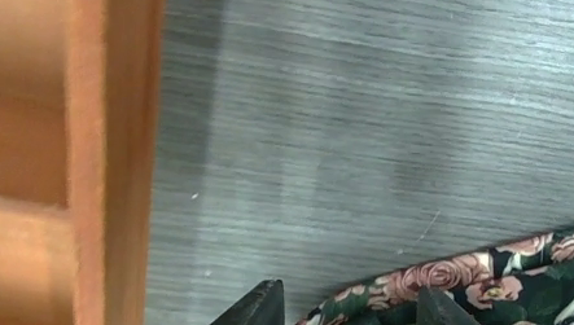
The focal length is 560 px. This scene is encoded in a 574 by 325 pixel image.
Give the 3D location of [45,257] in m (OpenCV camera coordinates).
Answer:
(-0.075, 0.030, 0.183)

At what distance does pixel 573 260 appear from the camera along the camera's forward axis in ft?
0.563

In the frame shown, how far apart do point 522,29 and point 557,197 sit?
0.057 m

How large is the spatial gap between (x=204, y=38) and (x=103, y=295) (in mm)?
68

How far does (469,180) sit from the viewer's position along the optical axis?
167mm

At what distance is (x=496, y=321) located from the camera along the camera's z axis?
0.181m

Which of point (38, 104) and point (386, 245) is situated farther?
point (386, 245)

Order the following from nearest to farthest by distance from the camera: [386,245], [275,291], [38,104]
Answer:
[275,291] < [38,104] < [386,245]

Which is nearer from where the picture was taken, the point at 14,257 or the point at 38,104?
the point at 38,104

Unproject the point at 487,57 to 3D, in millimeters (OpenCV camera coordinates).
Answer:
(54, -28, 149)

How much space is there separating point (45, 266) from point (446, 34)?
0.140 m

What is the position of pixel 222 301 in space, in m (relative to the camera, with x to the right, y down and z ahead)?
(-0.022, 0.048, 0.194)

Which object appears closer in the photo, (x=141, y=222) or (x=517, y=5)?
(x=517, y=5)

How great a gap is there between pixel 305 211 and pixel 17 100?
3.27 inches

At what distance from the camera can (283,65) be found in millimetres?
153

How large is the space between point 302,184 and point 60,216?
0.234 ft

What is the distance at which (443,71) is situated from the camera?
151 millimetres

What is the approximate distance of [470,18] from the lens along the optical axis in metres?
0.144

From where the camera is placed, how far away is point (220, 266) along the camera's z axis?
0.187 m

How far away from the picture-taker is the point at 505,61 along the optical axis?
0.149 metres

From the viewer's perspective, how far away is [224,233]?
0.180 metres

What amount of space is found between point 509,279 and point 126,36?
5.36 inches

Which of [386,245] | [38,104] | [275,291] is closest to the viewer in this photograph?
[275,291]
